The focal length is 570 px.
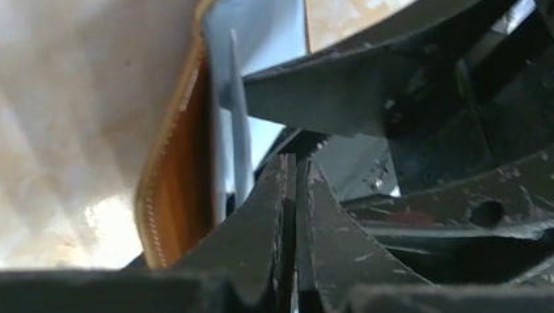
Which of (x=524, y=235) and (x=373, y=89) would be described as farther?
(x=373, y=89)

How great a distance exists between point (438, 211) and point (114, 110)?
0.118 metres

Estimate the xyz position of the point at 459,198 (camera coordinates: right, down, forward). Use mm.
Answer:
(50, 11, 157)

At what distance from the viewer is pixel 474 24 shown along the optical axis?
19.3 cm

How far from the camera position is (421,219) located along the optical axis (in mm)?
158

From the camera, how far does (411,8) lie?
0.652ft

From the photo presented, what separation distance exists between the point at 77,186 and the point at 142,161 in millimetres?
29

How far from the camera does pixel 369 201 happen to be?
0.558 ft

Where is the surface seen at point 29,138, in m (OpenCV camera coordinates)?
(-0.079, -0.006, 0.183)

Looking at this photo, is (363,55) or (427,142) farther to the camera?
(427,142)

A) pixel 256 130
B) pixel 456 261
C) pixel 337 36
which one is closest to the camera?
pixel 456 261

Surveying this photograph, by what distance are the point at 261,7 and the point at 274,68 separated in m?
0.026

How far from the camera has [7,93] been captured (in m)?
0.170

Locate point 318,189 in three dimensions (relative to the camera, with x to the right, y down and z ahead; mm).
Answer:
(9, 6, 117)

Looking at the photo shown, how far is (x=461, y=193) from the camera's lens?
157 mm

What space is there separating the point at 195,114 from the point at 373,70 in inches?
2.82

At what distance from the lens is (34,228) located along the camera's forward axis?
7.89 inches

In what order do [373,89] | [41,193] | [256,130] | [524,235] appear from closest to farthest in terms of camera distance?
[524,235] < [41,193] < [373,89] < [256,130]

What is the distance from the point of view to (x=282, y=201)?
111mm

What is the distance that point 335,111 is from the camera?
225 millimetres

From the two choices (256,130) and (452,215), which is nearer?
(452,215)

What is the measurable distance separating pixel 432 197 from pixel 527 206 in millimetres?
25
